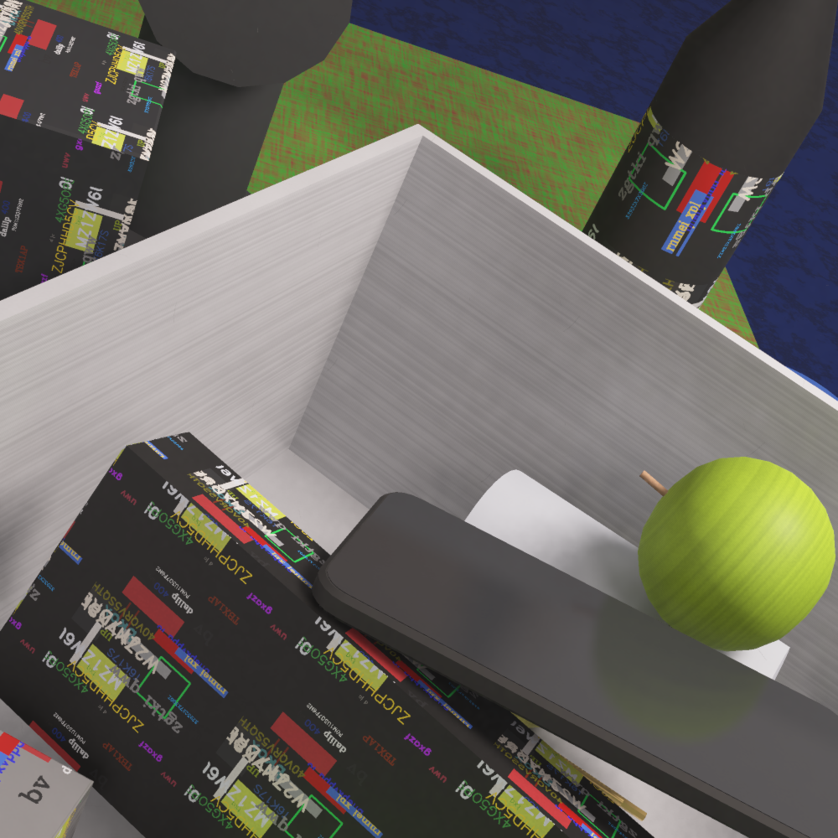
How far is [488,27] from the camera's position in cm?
336.5

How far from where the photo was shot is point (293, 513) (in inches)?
22.91

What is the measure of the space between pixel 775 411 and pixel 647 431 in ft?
0.17

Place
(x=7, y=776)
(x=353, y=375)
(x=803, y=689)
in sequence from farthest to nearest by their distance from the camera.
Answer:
(x=353, y=375) → (x=803, y=689) → (x=7, y=776)

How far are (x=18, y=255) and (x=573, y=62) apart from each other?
10.391 ft

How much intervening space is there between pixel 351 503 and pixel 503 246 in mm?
147

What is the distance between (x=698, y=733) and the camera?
365mm

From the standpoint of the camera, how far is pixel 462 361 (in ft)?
1.79

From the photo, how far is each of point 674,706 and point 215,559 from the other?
0.13 m

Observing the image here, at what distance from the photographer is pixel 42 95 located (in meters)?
0.38

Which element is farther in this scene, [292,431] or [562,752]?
[292,431]

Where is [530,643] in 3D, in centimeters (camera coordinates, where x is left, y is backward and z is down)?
(-3.1, -37.2, 6.2)

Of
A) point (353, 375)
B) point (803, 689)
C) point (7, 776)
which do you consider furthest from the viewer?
point (353, 375)

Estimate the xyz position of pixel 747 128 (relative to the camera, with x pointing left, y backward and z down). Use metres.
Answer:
(-0.156, -0.645, -0.138)

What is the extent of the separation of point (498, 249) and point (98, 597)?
217mm

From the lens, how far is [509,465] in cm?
55.5

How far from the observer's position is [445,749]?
1.147 ft

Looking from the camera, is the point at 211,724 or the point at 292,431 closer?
the point at 211,724

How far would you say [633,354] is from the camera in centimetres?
50.6

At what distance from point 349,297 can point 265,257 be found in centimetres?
10.0

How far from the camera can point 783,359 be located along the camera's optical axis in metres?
2.62

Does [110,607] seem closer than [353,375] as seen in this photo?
Yes

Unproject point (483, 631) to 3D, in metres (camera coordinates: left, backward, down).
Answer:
(-0.018, -0.368, 0.058)
